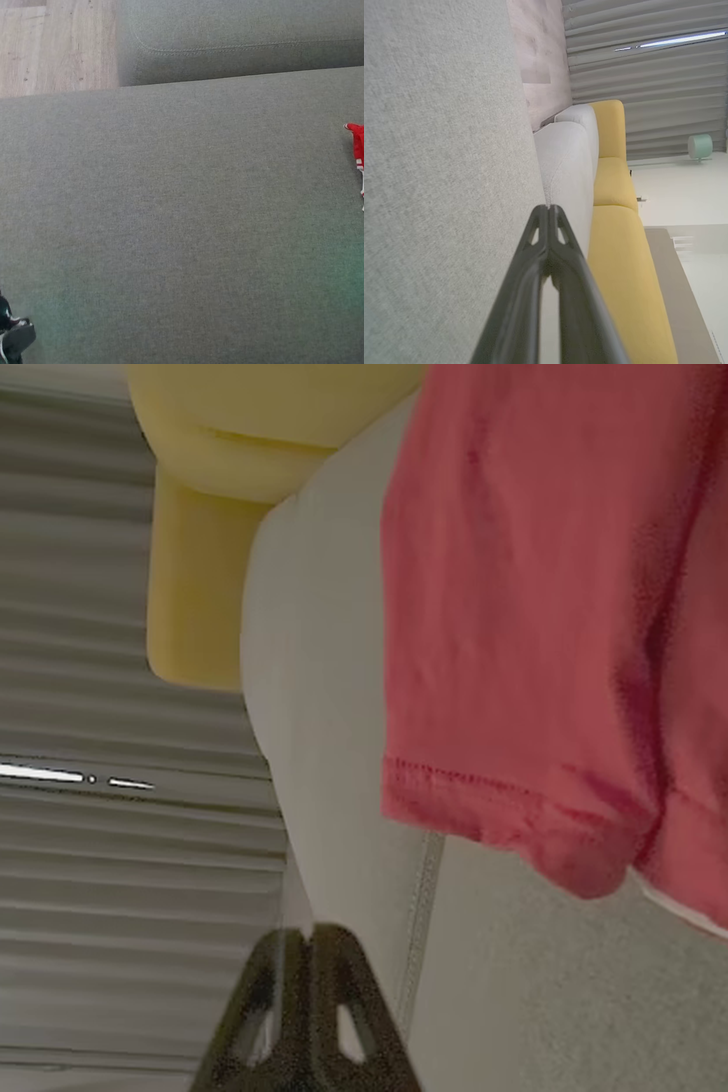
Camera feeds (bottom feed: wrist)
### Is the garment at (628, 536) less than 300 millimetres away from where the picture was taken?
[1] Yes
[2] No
1

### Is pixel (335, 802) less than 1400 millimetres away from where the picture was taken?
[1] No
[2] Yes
2

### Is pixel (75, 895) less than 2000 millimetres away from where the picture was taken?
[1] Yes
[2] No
2

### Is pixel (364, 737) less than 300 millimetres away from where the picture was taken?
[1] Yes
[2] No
2

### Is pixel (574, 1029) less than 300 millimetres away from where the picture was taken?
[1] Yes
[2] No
1

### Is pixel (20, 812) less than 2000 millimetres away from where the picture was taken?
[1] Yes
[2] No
2

